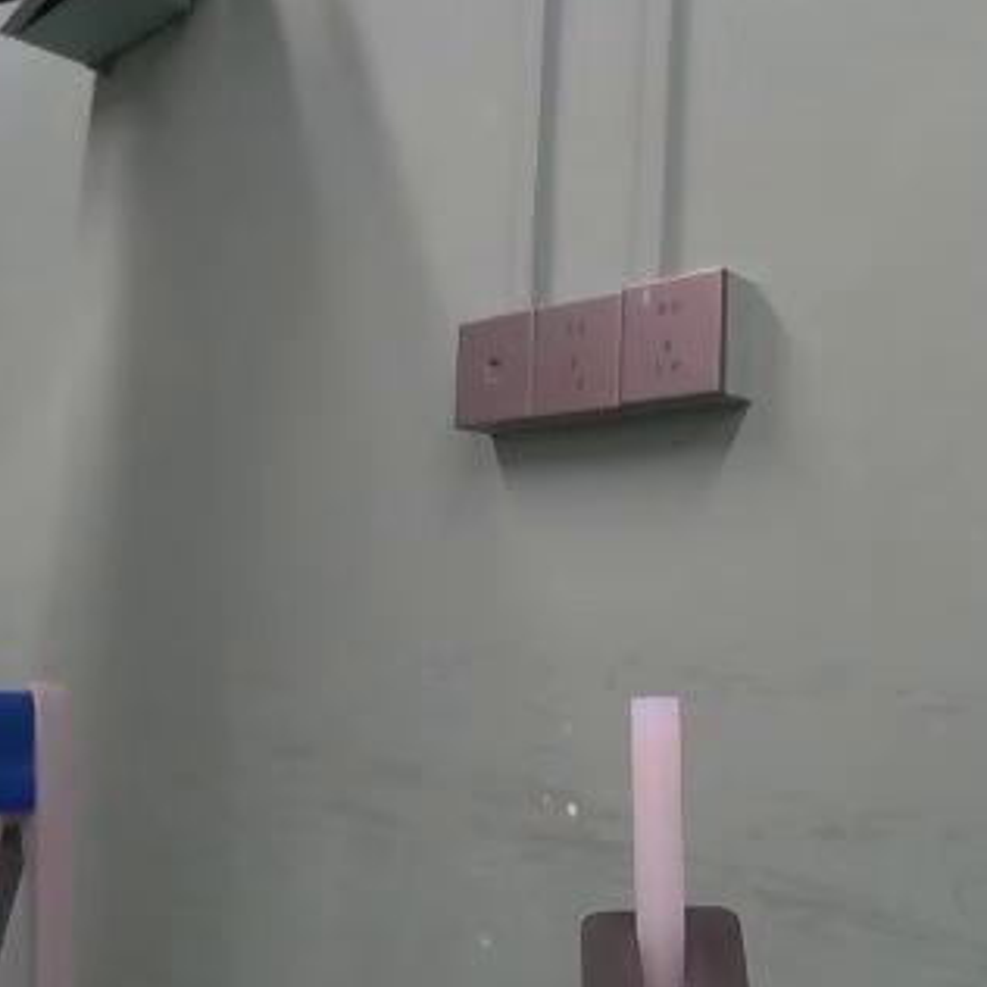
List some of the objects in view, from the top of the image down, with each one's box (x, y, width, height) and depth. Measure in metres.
- electrical outlet box: [618, 269, 138, 140], 0.844 m
- electrical outlet box: [531, 294, 91, 128], 0.915 m
- electrical outlet box: [456, 312, 78, 122], 0.974 m

